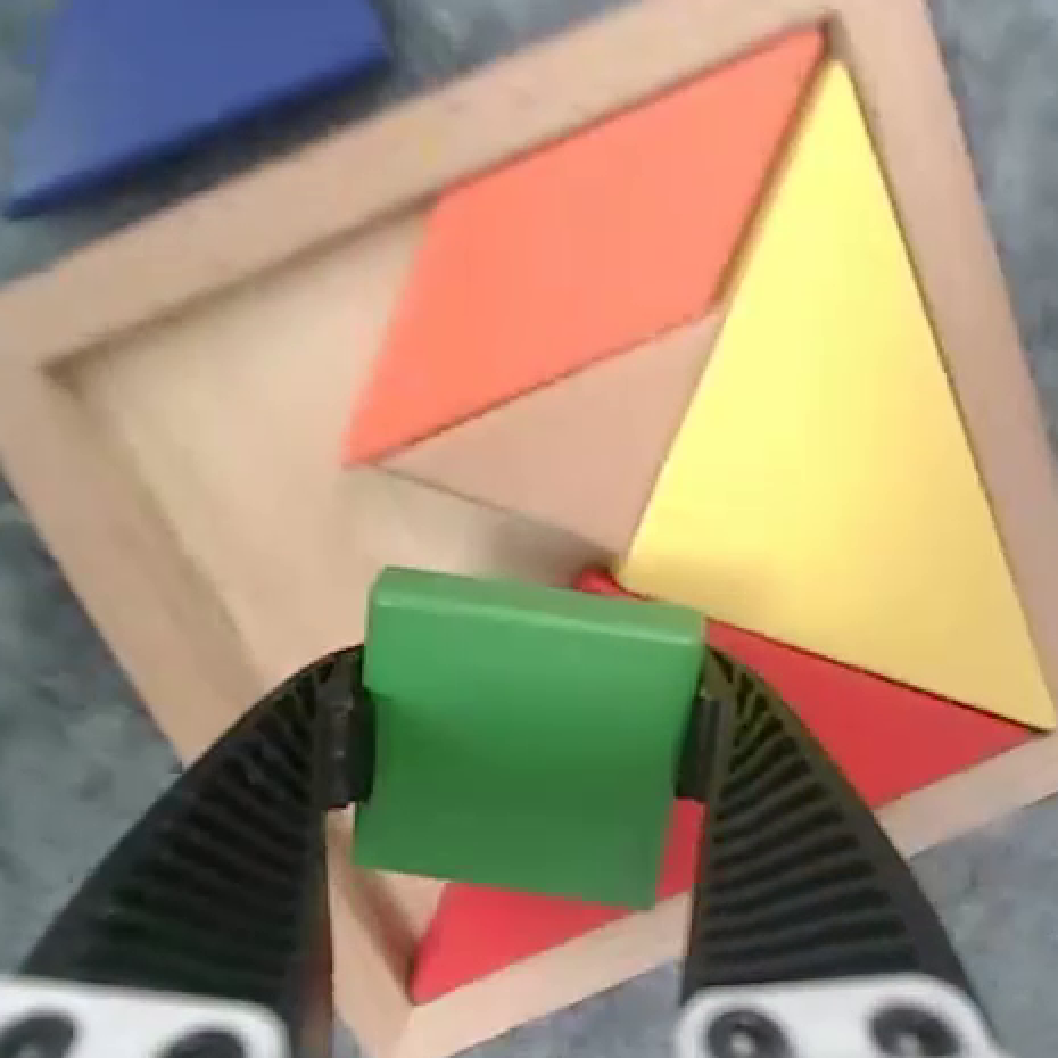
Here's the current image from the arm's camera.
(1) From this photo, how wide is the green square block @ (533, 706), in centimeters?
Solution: 3.6 cm
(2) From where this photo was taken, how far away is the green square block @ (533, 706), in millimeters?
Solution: 119 mm
